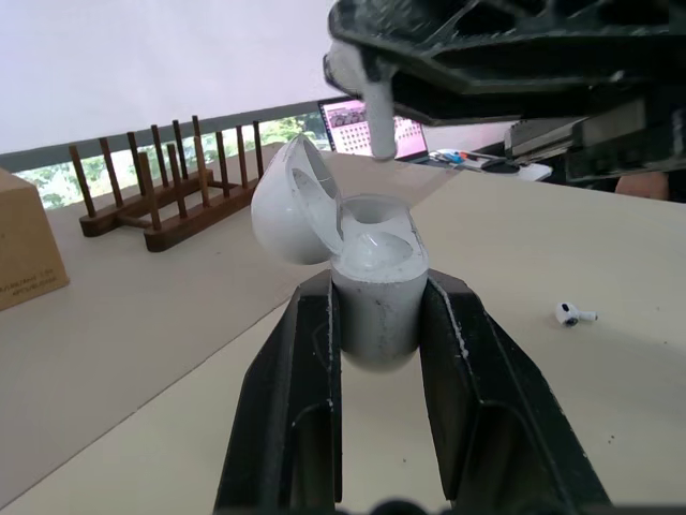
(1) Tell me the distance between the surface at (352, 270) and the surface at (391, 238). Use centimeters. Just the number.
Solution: 1.3
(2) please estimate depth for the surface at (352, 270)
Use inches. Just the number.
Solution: 3.2
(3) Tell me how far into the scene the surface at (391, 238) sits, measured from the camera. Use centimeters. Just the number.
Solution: 8.9
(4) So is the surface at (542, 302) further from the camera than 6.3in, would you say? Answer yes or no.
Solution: yes
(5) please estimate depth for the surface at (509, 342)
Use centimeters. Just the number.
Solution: 7.0
